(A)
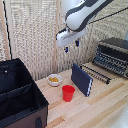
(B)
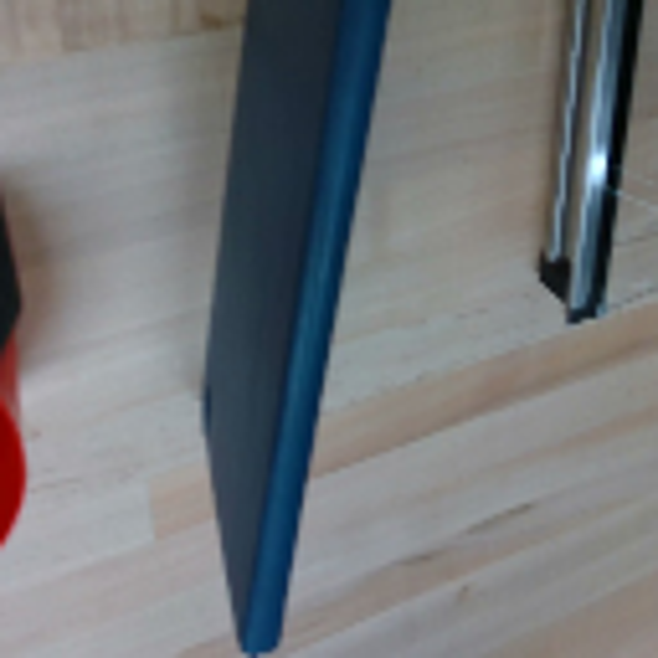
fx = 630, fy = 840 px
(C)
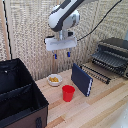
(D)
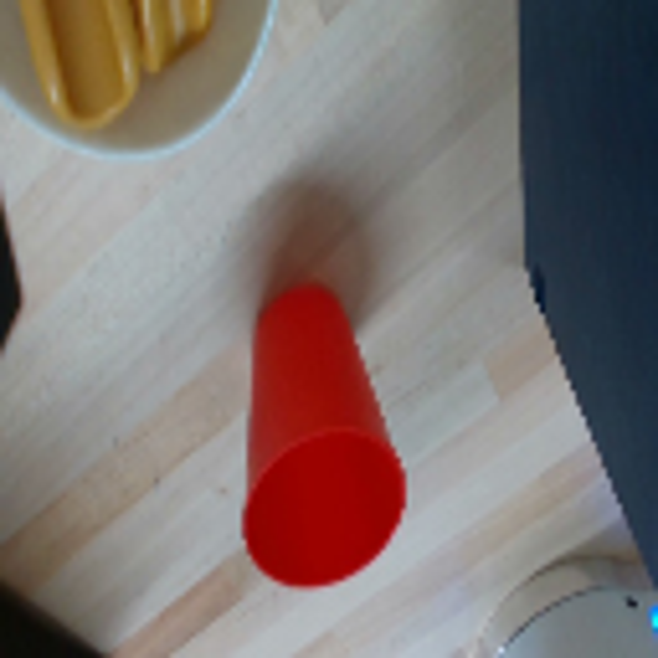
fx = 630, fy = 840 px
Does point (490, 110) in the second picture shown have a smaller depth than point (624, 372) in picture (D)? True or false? False.
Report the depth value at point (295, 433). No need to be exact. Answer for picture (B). 239 mm.
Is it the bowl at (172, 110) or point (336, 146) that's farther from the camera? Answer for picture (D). Point (336, 146).
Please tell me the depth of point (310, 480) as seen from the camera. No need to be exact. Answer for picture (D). 313 mm.
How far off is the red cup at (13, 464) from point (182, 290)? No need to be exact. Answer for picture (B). 112 mm.
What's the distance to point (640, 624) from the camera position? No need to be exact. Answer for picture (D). 450 mm.
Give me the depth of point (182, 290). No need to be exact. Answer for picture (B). 354 mm.
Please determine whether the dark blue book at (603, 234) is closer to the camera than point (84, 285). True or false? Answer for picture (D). True.
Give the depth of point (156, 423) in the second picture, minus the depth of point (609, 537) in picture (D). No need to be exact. -101 mm.
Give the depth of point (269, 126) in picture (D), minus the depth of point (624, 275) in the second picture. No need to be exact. -192 mm.
